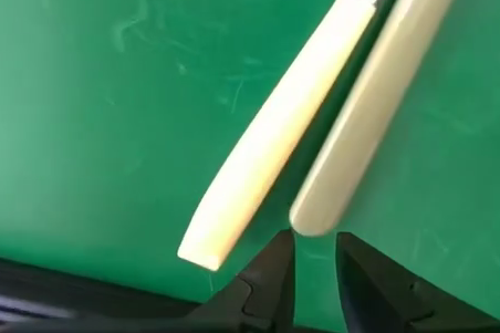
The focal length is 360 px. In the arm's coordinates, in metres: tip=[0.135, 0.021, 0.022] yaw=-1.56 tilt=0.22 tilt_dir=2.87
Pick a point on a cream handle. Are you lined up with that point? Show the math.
Cream handle: pixel (243, 179)
Going straight down, the gripper lands at: (315, 198)
Error right in the picture: about -0.025 m
Error up in the picture: about 0.008 m
Picture right, in the arm's axes = (cos(yaw), sin(yaw)) = (cos(-1.56), sin(-1.56)) = (0.011, -1.000)
Picture up, in the arm's axes = (-sin(yaw), cos(yaw)) = (1.000, 0.011)
Move = error right * picture right + error up * picture up = -0.025 * (0.011, -1.000) + 0.008 * (1.000, 0.011) = (0.008, 0.025) m
Target = tip + move = (0.135, 0.021) + (0.008, 0.025) = (0.143, 0.046) m
Distance to move = sqrt(0.008^2 + 0.025^2) = 0.026 m
Lined up (within 0.02 m)? 0.026 >= 0.02, so no
